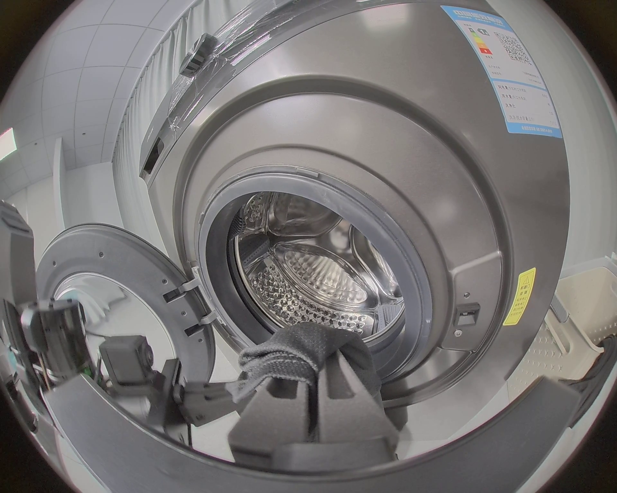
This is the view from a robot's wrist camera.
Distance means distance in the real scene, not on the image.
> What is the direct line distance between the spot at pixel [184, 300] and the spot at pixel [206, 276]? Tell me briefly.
My estimate is 7.0 cm.
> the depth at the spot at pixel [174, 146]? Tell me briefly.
Roughly 17.2 cm.
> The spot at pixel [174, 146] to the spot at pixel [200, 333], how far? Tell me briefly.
I'd say 32.4 cm.
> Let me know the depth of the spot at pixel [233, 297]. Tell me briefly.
29.7 cm, roughly.
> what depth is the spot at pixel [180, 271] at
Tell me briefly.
Close to 26.6 cm.
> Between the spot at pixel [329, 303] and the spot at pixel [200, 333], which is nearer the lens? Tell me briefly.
Looks like the spot at pixel [200, 333].
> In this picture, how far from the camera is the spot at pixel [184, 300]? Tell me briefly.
Looks like 25.0 cm.
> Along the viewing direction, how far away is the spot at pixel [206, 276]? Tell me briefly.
I'd say 25.3 cm.
